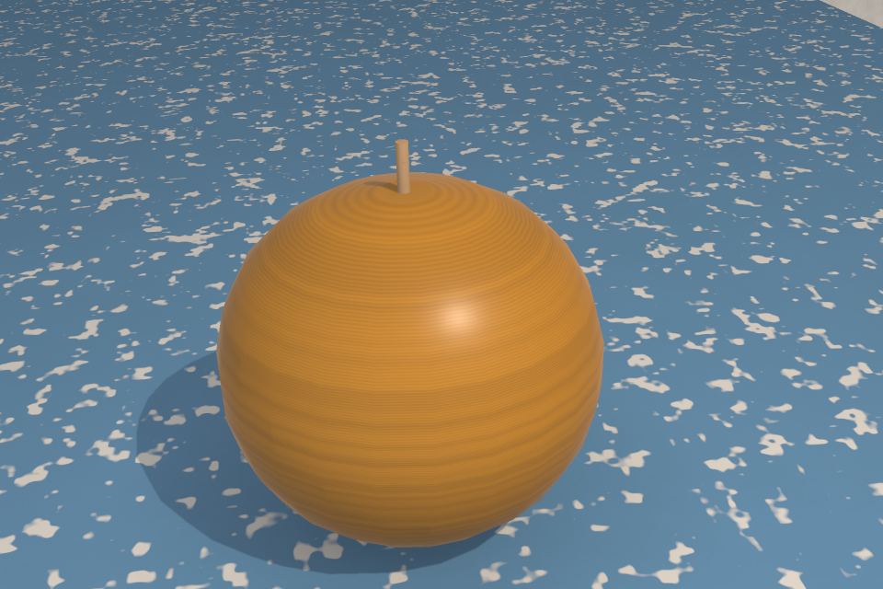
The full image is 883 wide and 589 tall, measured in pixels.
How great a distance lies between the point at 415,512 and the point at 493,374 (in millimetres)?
30

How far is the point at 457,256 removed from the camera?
0.184m

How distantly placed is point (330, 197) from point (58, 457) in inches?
4.09

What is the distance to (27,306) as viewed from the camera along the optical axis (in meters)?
0.321

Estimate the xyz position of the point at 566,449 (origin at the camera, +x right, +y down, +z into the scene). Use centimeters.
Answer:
(2.4, 3.0, 19.6)

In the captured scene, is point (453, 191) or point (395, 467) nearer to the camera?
point (395, 467)

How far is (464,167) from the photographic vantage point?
42.4 cm

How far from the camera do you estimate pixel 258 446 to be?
192 millimetres

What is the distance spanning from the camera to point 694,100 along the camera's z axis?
0.499 meters

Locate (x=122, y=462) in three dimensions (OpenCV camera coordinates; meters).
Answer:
(-0.077, 0.041, 0.247)

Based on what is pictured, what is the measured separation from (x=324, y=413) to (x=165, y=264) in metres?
0.185

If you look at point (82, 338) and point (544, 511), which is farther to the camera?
point (82, 338)

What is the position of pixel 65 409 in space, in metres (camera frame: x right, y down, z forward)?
(-0.099, 0.030, 0.268)

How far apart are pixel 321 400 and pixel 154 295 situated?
0.538 feet

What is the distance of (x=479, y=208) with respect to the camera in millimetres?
195

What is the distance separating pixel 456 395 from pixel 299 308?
32 mm

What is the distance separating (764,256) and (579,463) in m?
0.135

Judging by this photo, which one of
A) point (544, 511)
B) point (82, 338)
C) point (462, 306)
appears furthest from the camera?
point (82, 338)

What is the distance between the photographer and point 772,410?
0.259 metres

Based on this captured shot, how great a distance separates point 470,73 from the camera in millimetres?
554

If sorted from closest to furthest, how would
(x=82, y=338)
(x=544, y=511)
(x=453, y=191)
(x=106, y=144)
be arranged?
(x=453, y=191) < (x=544, y=511) < (x=82, y=338) < (x=106, y=144)

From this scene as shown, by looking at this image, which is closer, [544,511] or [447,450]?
[447,450]

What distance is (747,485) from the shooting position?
0.233 m
